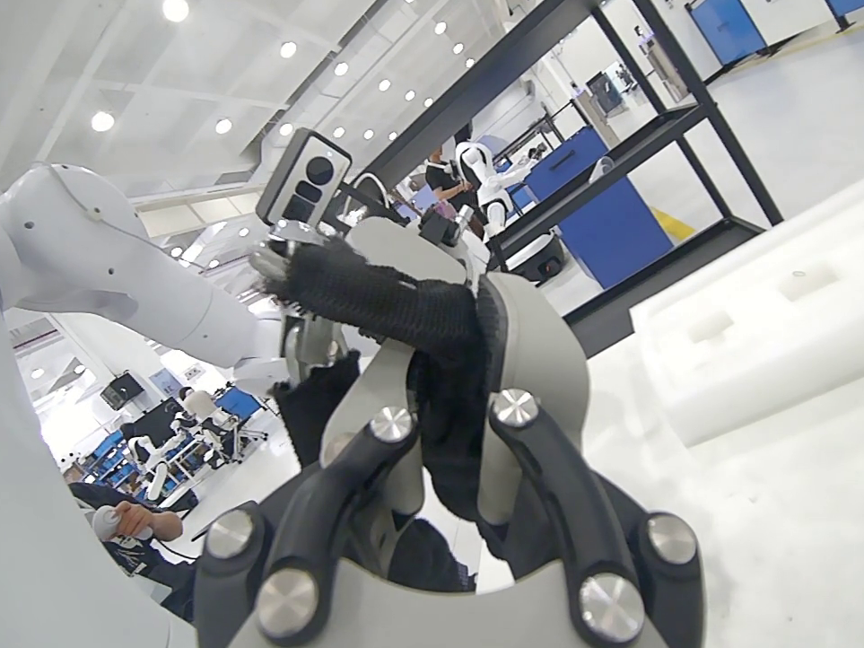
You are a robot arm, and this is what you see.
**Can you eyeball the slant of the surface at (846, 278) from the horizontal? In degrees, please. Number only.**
5

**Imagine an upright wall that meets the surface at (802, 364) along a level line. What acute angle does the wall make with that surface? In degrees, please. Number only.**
8

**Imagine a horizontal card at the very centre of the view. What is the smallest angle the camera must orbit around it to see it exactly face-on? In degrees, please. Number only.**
80

